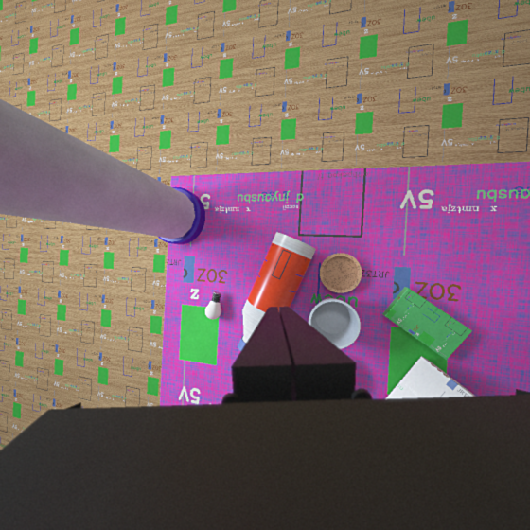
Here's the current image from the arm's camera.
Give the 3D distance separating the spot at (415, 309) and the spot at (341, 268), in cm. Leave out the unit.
10.2
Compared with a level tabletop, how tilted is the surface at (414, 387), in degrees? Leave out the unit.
43
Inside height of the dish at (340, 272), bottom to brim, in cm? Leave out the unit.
0.8
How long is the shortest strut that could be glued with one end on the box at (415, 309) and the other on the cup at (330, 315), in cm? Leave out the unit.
3.9
